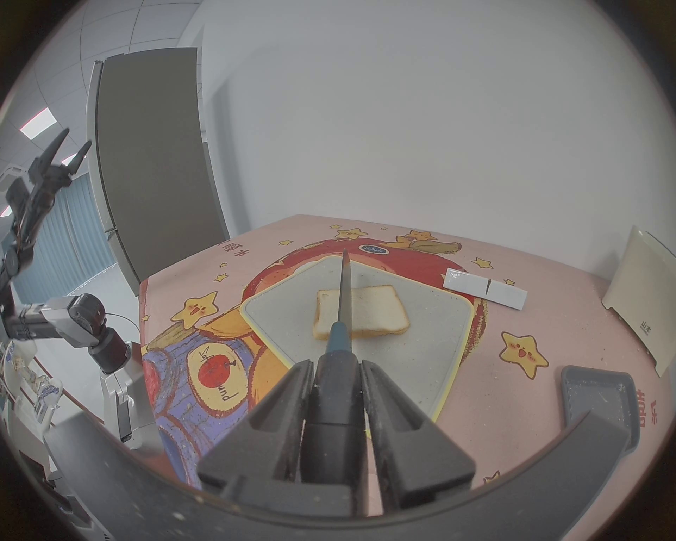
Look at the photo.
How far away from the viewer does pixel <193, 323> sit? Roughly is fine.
approximately 0.21 m
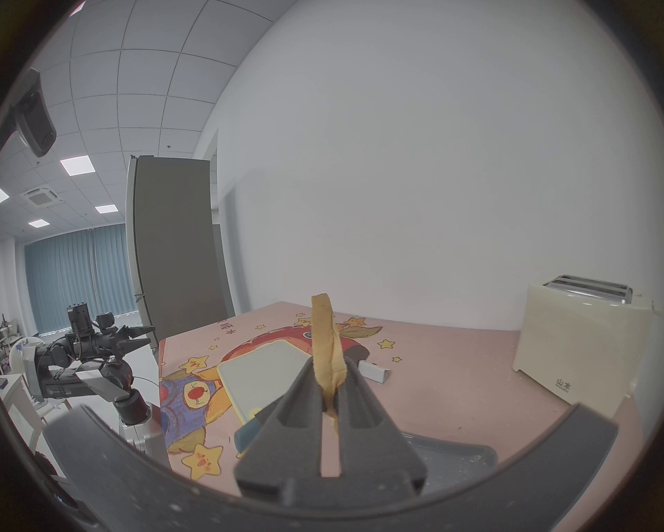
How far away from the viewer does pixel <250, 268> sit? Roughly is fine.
approximately 1.11 m
